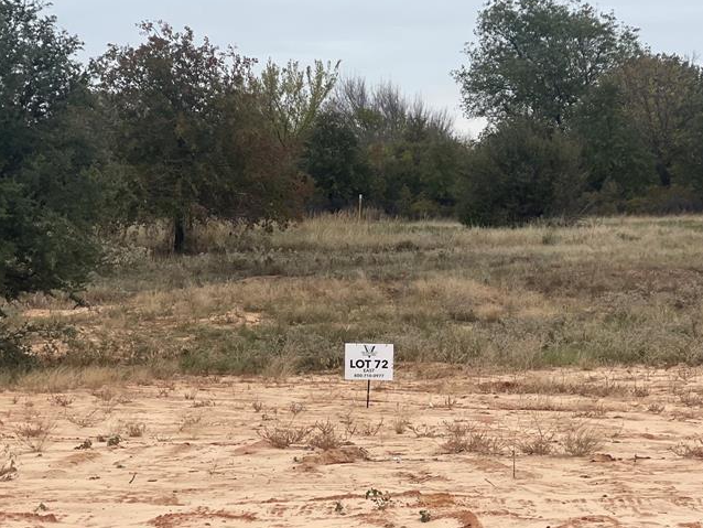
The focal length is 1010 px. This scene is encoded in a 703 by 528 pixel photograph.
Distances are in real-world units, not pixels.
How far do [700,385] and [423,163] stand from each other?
45.5 m

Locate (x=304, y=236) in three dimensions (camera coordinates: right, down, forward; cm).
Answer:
(-174, -102, 3794)

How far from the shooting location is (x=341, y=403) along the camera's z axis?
1083 cm

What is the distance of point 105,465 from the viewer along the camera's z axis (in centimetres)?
777

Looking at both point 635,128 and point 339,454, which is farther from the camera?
point 635,128

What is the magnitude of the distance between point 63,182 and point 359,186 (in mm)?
38104

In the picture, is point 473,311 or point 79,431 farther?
point 473,311

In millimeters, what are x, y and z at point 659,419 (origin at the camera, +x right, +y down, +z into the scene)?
(2926, 1474, 9512)

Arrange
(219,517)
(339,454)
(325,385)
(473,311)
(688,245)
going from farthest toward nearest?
(688,245), (473,311), (325,385), (339,454), (219,517)

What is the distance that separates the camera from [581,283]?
21.8m

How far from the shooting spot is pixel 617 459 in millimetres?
7735

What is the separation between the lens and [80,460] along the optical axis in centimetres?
794

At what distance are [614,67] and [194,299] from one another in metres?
52.2

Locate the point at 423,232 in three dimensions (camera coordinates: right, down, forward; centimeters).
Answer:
(282, -124, 3969)

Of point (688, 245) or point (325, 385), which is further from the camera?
point (688, 245)

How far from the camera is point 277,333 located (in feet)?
54.4

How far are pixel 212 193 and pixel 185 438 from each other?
78.8 ft

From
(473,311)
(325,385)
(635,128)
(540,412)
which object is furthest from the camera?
(635,128)

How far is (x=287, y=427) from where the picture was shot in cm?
913

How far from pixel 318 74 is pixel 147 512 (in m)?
48.0

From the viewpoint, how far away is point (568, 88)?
66632 millimetres

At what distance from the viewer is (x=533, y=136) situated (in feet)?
144

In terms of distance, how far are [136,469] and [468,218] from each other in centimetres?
3757
